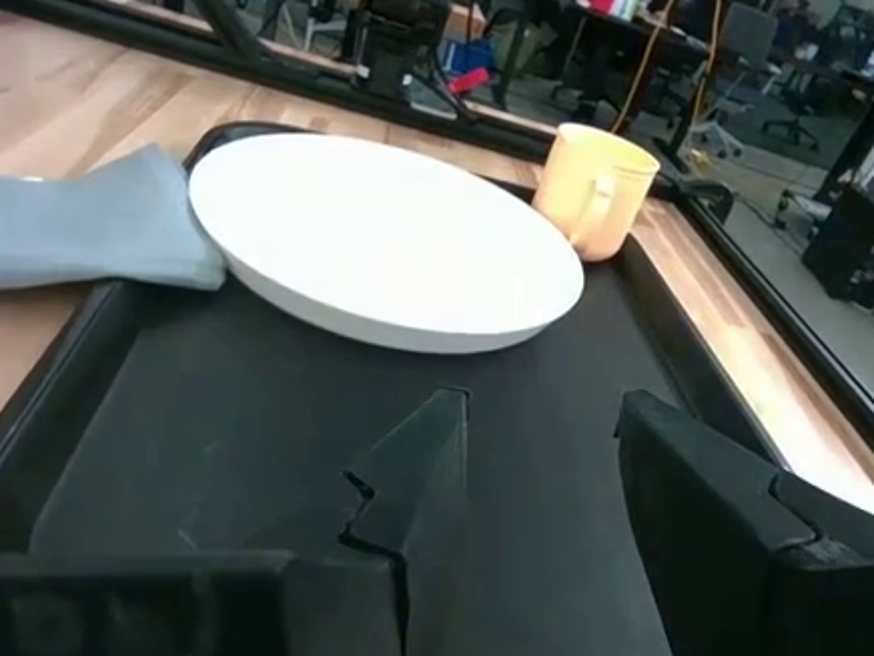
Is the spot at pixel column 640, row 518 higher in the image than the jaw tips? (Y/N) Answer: N.
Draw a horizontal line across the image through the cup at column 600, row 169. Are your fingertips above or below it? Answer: The fingertips appear below the cup at column 600, row 169 in the image.
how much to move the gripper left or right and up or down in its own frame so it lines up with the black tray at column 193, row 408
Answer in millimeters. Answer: Move the gripper 142 millimeters to the left and 80 millimeters down.
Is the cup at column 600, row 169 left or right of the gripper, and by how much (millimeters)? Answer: Estimate: 68 millimeters to the right.
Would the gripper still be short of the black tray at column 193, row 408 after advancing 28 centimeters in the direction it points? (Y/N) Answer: N
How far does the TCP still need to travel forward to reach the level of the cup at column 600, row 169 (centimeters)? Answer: Still 41.9 centimeters.
